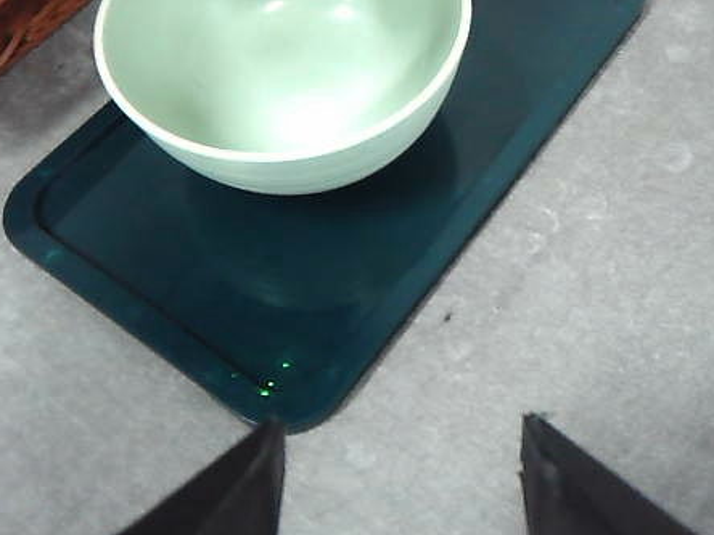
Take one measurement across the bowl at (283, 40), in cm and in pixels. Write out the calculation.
True size ~ 12.7 cm
Edge pixels: (99, 74), (468, 29)
Size in pixels = sqrt((468 - 99)**2 + (74 - 29)**2) = 372 px
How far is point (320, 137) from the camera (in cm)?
30.2
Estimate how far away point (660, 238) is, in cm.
28.3
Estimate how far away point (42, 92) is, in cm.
32.9
